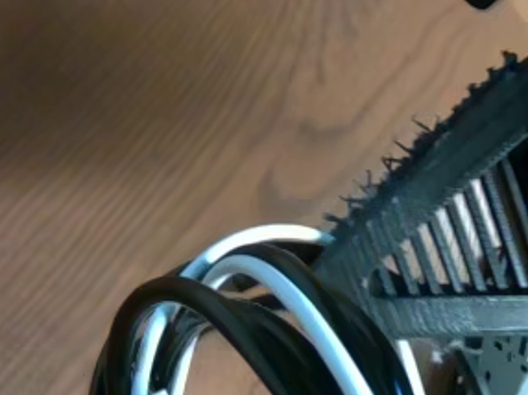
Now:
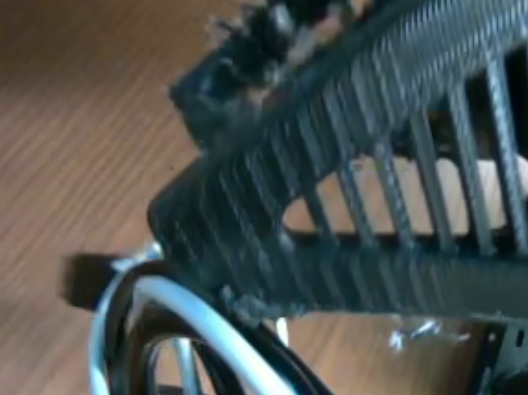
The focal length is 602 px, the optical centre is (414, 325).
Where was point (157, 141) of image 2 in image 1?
[161, 189]
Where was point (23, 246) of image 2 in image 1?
[35, 283]
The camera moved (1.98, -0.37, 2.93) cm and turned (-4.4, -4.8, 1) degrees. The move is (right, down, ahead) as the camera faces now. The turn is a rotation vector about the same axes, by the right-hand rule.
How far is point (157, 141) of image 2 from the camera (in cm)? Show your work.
Same point in image 1: (161, 189)
Lens distortion: small
With the camera's turn undone = (161, 189) rotated by (4.4, 4.8, -1) degrees = (211, 149)
Disparity in x = 211 - 157 = 54 px
Pixels from centre = 211 - 414 = -203 px
Depth = (focal length * move right - pixels from centre * move ahead) / disparity = (602 * 1.98 - (-203) * 2.93) / 54 = (1191.96 - (-594.79)) / 54 = 1786.75 / 54 = 33.1 cm
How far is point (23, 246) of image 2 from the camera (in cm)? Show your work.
Same point in image 1: (35, 283)
Lens distortion: too large to triangulate
Depth by eye ≈ 27.8 cm
